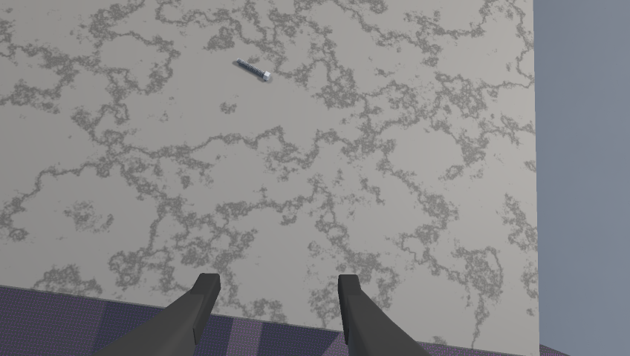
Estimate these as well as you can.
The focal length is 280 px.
the bolt located at (255, 69) depth: 33 cm
viewer distance to pixel (433, 157): 35 cm
deeper of pixel (23, 88) and pixel (533, 153): Pixel (533, 153)
camera depth of pixel (388, 124): 35 cm
depth of pixel (348, 241): 31 cm
camera range to pixel (319, 61): 36 cm
